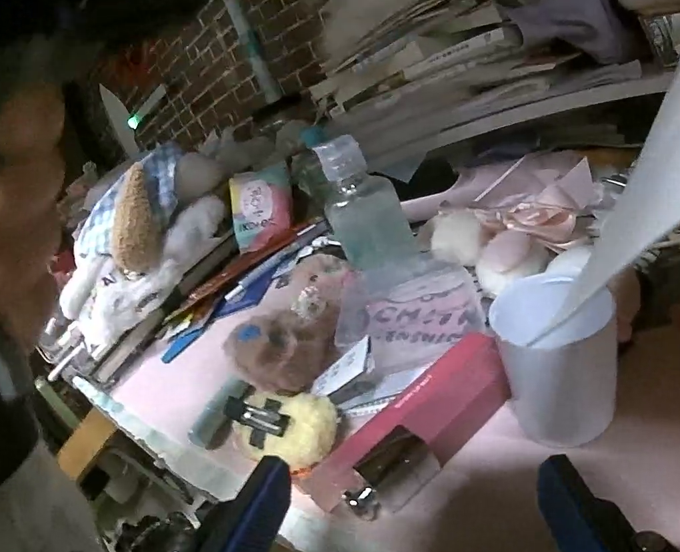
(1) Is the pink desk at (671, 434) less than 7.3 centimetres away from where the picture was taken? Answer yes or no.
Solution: no
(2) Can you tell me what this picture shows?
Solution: It shows a cluttered pink tabletop with plush toys, a clear pump-style bottle, a whitish cup, a reddish box and assorted small items, with stacks of papers and a brick wall behind.
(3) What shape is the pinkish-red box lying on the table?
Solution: It is a long, narrow rectangular box.
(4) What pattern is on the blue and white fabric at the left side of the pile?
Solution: It has a checked gingham pattern.
